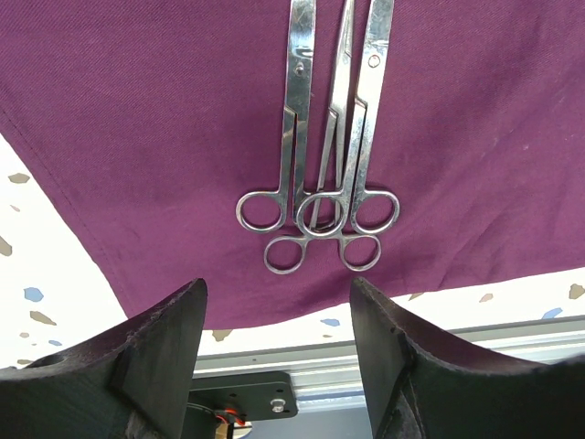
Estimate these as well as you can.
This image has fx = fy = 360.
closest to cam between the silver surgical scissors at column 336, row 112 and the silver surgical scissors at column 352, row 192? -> the silver surgical scissors at column 336, row 112
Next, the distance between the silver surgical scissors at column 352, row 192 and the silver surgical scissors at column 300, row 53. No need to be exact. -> 0.07 m
